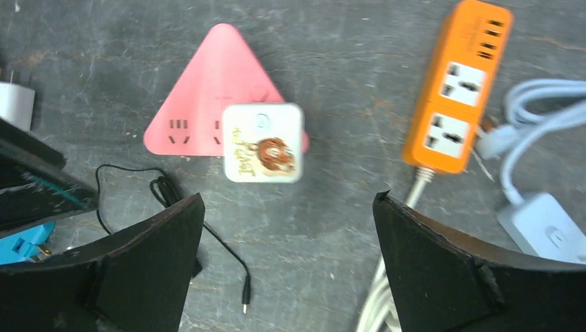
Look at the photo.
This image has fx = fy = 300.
How far is the orange power strip located at 468,51 displaced sideways from the gripper fingers?
[A] left: 6 in
[B] right: 6 in
B
What is the distance that the fingertips are from the white charger located at 17,95?
[A] 3 in
[B] 12 in
[C] 6 in
B
what's the side-to-side gap from the fingers to the pink triangular power strip located at 224,79
[A] left: 2 in
[B] right: 2 in
A
fingertips to the pink triangular power strip located at 224,79, forward component along the gripper's pointing direction only?
[A] 6 in
[B] 3 in
A
